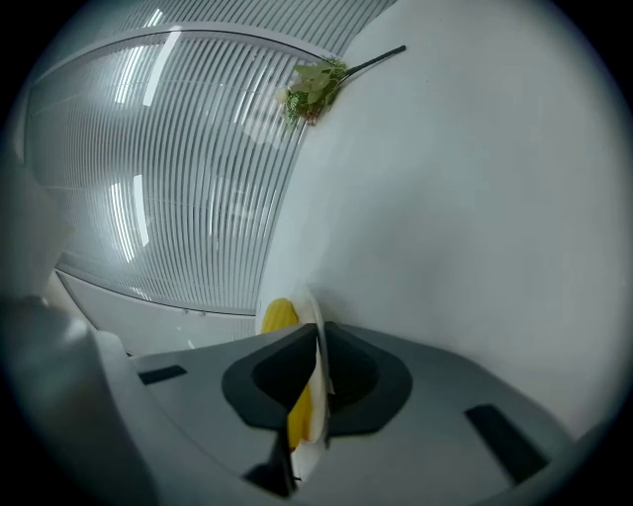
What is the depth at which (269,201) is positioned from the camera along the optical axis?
0.46 meters

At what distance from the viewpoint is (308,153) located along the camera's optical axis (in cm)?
29.7

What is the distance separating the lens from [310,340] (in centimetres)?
9.2

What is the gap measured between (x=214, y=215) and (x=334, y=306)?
0.50 metres

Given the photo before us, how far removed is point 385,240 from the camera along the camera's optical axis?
0.300ft

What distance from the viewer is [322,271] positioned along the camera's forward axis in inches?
6.27

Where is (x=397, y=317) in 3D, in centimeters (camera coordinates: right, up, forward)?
(4.4, -3.7, 7.4)

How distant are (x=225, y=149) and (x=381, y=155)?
1.468 feet

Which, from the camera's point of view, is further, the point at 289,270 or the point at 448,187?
the point at 289,270

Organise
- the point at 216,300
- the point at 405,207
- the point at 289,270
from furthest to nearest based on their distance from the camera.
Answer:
the point at 216,300, the point at 289,270, the point at 405,207

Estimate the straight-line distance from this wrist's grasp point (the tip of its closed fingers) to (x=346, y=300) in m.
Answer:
0.03

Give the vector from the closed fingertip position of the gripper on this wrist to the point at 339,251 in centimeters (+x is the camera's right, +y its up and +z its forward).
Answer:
(2.7, 5.2, 3.1)

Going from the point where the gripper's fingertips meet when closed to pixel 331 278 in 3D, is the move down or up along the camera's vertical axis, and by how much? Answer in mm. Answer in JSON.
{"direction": "up", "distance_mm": 26}

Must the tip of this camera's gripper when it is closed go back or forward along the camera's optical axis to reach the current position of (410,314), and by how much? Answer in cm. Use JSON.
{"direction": "back", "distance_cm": 4.0}

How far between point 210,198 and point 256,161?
18.7cm

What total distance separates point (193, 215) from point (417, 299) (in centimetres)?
59.4

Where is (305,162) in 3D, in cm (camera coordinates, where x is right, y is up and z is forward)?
(-2.9, 19.3, 29.9)

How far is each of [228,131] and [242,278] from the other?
541 mm

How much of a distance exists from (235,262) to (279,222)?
0.896 feet

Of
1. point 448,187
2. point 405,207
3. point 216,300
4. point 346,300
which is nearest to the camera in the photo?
point 448,187

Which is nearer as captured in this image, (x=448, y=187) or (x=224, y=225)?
(x=448, y=187)

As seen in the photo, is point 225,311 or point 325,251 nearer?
point 325,251

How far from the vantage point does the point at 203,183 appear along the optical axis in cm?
36.6

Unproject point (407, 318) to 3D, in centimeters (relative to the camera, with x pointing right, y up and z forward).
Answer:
(4.7, -3.6, 6.8)

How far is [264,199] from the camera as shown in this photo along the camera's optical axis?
1.494ft

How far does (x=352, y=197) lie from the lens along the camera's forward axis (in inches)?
5.16

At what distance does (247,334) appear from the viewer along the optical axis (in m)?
0.83
